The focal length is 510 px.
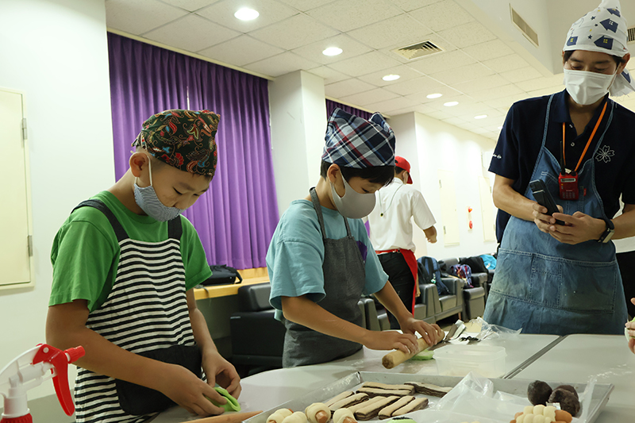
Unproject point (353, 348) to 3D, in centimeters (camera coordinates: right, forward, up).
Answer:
(11, 150, -41)

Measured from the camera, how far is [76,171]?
3.33m

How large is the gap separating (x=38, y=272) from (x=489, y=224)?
8.24 m

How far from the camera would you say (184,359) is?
116 cm

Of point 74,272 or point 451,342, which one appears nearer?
point 74,272

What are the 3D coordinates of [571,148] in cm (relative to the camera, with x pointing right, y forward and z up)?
(77, 152, 19)

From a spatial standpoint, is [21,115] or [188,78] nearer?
[21,115]

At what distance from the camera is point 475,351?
3.59 ft

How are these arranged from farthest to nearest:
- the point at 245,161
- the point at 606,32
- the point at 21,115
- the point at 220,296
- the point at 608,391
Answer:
the point at 245,161 → the point at 220,296 → the point at 21,115 → the point at 606,32 → the point at 608,391

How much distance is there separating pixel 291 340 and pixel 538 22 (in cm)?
600

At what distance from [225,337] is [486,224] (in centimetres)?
630

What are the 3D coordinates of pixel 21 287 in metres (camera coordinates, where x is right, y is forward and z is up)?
(-1.77, 3.03, -0.46)

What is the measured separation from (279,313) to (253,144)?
4128mm

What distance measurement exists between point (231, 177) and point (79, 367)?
4.16 m

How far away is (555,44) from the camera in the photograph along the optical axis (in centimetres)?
645

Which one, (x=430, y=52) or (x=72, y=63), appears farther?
(x=430, y=52)

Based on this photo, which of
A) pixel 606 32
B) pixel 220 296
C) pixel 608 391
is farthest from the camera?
pixel 220 296

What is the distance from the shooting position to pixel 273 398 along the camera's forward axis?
1.09m

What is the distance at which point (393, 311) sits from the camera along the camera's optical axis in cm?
165

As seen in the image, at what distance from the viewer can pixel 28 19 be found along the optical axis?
316 centimetres

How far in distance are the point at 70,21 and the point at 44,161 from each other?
3.23 feet

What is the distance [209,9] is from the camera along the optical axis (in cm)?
387

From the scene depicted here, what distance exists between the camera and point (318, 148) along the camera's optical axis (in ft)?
18.3
